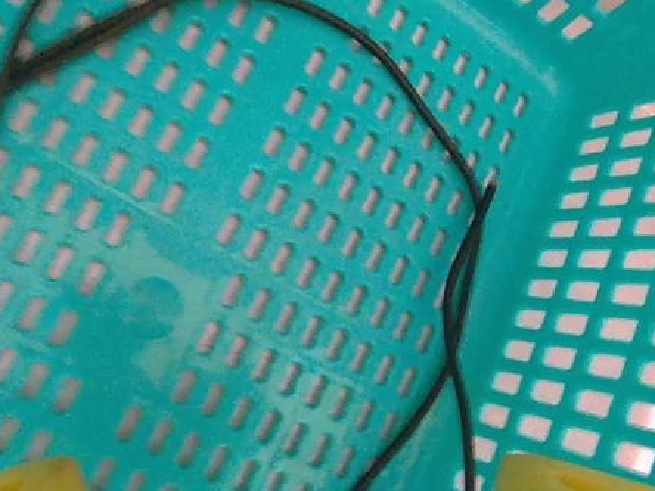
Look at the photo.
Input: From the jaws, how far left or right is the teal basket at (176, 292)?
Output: 3.1 cm to the left
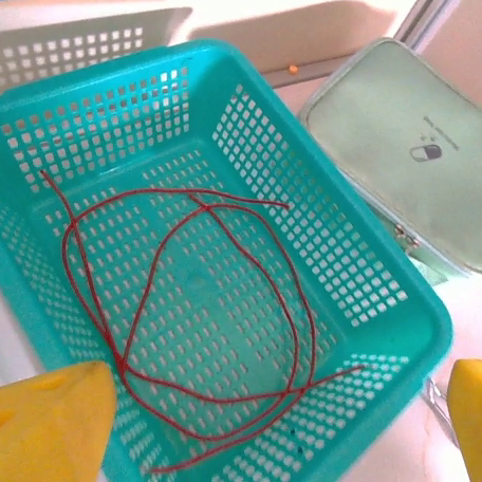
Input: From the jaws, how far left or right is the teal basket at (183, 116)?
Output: 9.9 cm to the left
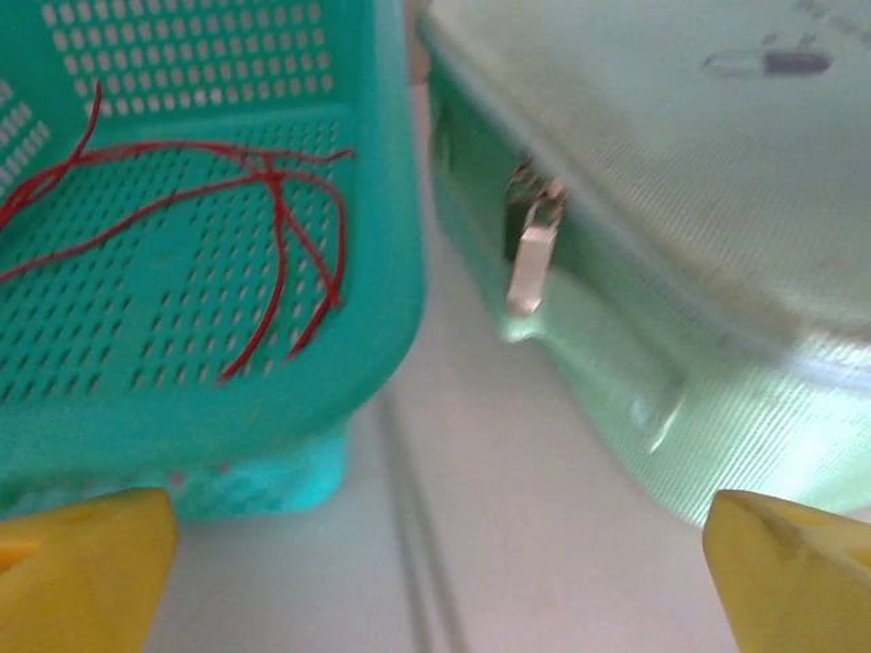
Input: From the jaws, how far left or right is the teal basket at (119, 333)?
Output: 14.2 cm to the left
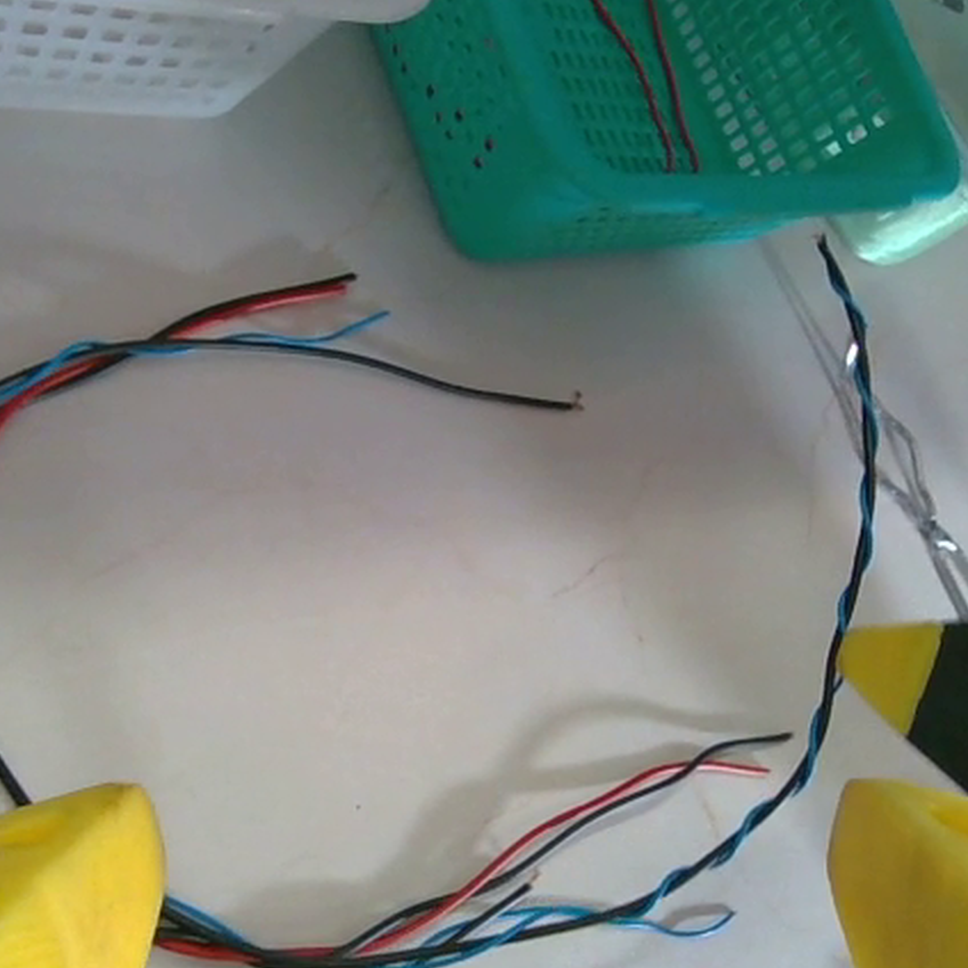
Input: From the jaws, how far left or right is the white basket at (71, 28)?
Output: 11.4 cm to the left
